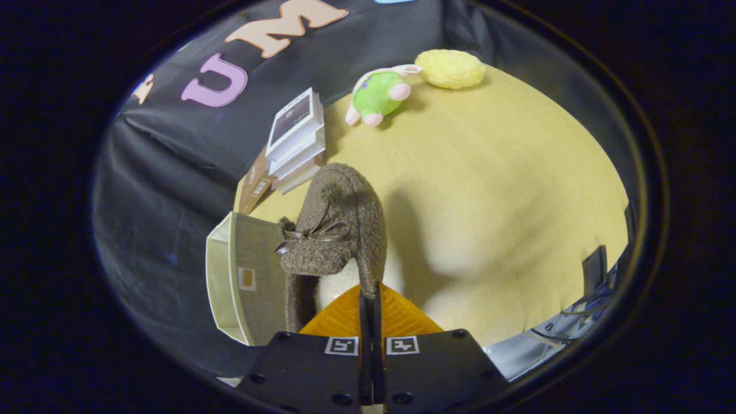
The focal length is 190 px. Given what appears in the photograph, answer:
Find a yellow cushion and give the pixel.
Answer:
(450, 67)

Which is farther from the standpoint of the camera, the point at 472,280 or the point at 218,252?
the point at 218,252

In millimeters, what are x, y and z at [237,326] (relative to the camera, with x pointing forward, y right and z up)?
(277, -320, -306)

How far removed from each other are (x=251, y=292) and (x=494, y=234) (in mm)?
380

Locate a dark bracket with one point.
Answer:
(595,270)

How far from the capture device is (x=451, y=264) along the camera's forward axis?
0.824 feet

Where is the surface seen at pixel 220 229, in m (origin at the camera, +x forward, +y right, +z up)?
(0.316, -0.335, -0.037)

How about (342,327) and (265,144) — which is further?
(265,144)

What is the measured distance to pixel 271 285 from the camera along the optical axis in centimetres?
26.7

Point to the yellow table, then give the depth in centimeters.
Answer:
[494, 190], 24.8 centimeters

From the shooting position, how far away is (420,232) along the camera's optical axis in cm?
28.9

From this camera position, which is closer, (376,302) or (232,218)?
(376,302)

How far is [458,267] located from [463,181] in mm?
154

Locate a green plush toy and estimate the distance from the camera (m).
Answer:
(379, 95), 0.304 m

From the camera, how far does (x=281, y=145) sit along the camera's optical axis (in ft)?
1.264

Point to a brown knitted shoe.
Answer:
(340, 230)

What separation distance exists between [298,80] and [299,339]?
0.849m

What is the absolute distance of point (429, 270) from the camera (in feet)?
0.864

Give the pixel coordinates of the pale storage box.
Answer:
(235, 281)

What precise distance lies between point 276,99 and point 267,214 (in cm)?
56.7

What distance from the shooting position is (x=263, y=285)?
25.3 cm

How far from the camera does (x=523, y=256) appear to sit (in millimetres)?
200

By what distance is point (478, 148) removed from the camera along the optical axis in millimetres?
278
